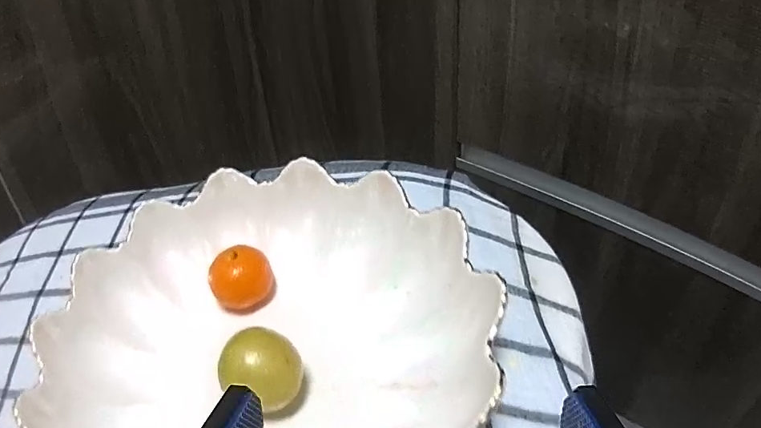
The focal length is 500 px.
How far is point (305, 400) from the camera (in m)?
0.276
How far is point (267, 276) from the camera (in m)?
0.323
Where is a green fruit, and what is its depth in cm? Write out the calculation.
Location: (259, 360)
Edges: (224, 346), (300, 389)
Apparent span = sqrt((300 - 224)^2 + (389 - 346)^2) = 87 px
Real span: about 4.6 cm
Depth = focal length * real span / apparent span = 500 * 4.6 / 87 = 26.4 cm
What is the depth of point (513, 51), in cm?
46.2
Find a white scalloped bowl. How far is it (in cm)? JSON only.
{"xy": [384, 309], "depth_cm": 31.9}
